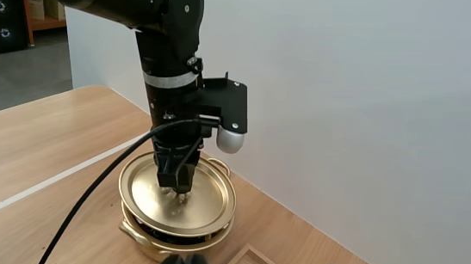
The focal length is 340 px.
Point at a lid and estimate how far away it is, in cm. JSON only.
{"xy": [198, 212], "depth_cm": 47.0}
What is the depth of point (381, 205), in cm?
52.8
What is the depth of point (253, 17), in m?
0.51
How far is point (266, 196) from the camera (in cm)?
65.6
